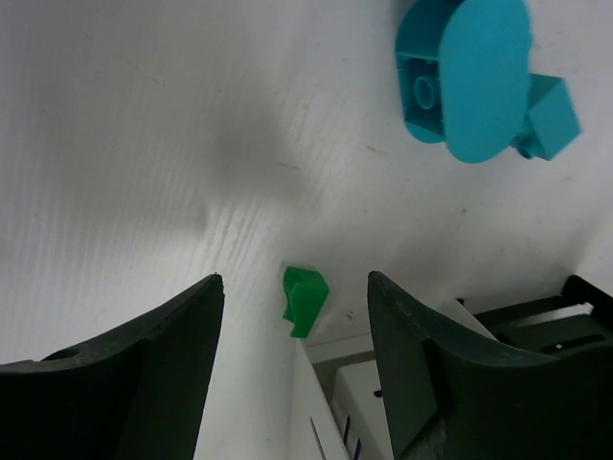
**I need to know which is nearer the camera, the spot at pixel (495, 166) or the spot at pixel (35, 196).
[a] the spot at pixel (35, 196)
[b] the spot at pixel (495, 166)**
a

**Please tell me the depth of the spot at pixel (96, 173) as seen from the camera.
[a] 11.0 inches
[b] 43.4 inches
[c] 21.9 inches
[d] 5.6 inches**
d

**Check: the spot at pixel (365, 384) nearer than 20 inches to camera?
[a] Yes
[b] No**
a

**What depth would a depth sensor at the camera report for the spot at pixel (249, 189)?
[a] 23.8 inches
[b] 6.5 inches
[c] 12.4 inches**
b

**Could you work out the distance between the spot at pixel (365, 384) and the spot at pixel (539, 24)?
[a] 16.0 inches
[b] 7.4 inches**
b

